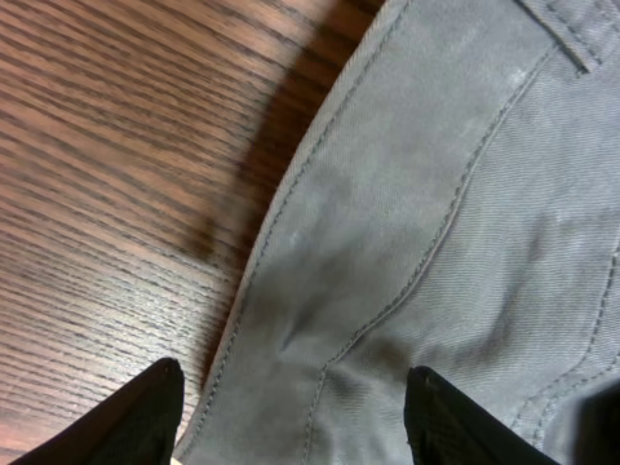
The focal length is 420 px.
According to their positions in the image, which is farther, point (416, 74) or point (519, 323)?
point (519, 323)

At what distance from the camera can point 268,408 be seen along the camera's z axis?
0.131m

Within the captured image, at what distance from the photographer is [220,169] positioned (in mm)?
114

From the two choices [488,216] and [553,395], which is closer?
[488,216]

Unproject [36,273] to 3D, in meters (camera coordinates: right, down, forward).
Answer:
(-0.077, 0.012, 0.116)

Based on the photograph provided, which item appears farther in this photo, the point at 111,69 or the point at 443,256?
the point at 443,256

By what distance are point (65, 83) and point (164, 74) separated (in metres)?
0.024

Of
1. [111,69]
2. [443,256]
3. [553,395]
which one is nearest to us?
[111,69]

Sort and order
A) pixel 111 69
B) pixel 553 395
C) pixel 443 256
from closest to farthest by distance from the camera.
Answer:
pixel 111 69 < pixel 443 256 < pixel 553 395

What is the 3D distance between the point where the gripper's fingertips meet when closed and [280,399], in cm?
4.1

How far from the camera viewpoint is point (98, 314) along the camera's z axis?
4.82 inches

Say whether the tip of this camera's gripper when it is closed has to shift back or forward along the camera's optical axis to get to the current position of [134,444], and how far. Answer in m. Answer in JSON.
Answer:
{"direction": "back", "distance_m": 0.026}

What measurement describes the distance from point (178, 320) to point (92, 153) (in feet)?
0.178

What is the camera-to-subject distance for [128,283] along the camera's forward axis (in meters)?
0.121

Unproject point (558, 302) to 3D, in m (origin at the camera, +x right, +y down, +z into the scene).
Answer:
(0.080, 0.023, 0.136)

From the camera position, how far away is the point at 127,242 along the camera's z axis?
11.7cm

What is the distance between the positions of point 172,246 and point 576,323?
0.426ft

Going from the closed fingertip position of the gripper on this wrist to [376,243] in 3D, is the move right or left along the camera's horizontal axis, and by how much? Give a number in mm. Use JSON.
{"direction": "right", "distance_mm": 23}

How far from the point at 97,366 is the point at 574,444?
17.2 centimetres

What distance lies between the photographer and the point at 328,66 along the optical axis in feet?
0.361

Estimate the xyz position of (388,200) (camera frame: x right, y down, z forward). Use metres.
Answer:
(0.022, -0.009, 0.118)

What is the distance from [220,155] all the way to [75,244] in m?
0.048

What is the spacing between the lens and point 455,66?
0.110m

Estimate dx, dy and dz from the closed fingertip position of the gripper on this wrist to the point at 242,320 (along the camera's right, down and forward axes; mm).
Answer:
(-16, -8, 29)

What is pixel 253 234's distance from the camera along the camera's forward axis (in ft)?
0.400

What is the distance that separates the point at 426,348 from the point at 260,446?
63mm

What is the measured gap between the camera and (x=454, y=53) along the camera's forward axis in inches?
4.30
